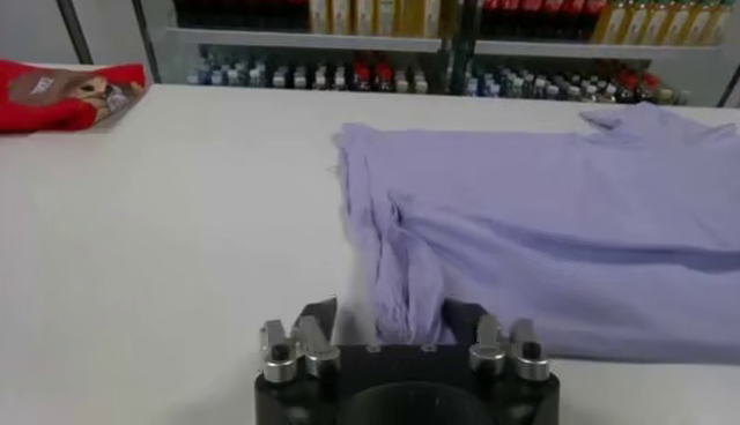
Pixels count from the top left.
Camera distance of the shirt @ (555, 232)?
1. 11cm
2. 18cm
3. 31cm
3
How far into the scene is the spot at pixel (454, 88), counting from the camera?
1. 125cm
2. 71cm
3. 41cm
1
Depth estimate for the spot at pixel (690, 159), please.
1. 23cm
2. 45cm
2
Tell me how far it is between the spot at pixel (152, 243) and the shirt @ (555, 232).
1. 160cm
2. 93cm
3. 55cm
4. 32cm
4
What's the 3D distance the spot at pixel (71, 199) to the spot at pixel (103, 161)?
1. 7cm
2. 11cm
1
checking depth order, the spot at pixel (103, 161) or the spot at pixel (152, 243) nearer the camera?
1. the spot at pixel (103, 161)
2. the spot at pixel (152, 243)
2
